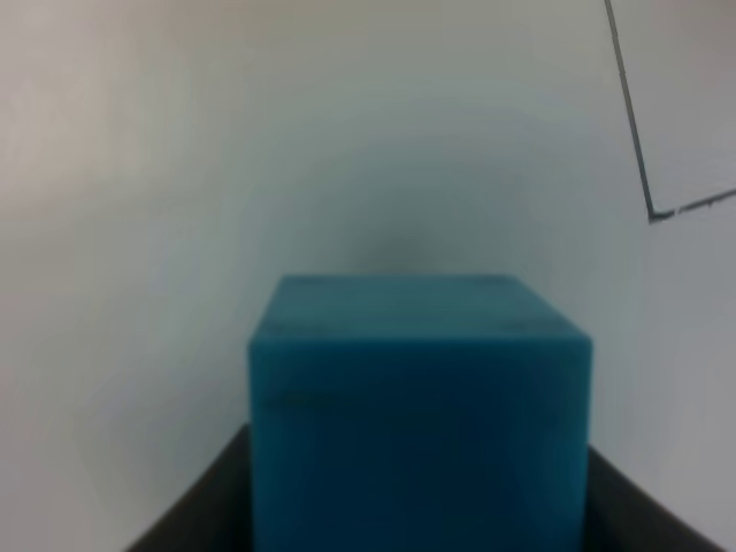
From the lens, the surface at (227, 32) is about 0.225 m away.
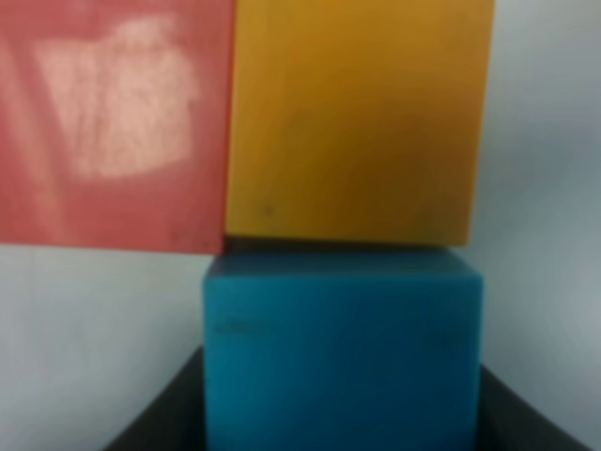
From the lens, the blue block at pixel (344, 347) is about 0.087 m away.
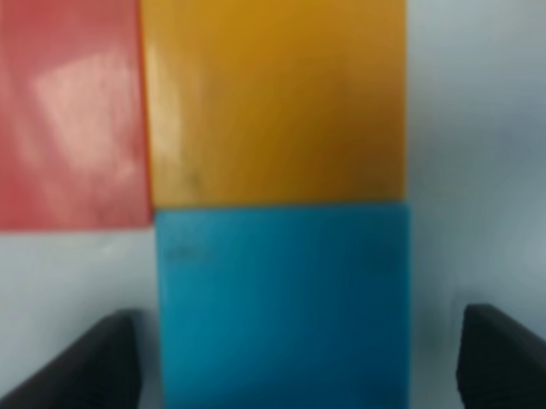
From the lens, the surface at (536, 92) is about 0.124 m away.
